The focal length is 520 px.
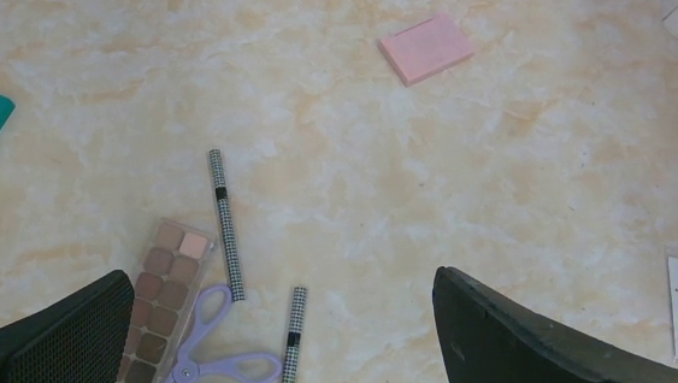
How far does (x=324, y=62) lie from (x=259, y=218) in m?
0.16

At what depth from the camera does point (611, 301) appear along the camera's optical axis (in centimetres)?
43.5

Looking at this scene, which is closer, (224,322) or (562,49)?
(224,322)

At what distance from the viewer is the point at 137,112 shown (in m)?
0.44

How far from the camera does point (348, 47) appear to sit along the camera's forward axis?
0.50m

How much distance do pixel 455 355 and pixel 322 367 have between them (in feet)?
0.89

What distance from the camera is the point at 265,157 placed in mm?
443

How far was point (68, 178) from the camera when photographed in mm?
411

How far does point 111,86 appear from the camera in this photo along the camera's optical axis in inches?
17.68

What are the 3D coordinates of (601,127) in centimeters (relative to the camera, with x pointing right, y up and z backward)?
(23.4, 5.7, -49.8)

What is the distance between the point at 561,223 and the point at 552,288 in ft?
0.19

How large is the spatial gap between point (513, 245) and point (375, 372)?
0.16 metres

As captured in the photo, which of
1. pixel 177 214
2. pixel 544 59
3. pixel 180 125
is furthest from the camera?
pixel 544 59

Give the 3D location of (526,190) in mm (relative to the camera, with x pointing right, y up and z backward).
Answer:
(158, 0, -463)

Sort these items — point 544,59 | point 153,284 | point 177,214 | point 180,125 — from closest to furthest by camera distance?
1. point 153,284
2. point 177,214
3. point 180,125
4. point 544,59

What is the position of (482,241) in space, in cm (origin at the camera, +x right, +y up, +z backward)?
(11.6, -4.2, -44.0)

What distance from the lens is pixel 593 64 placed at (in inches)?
20.61

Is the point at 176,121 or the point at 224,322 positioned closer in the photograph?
the point at 224,322

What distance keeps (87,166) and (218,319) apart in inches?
6.78

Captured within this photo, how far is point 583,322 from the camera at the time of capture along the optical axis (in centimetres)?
42.6

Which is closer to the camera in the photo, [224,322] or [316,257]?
[224,322]

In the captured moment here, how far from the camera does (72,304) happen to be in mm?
105

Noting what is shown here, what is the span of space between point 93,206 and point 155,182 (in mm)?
54
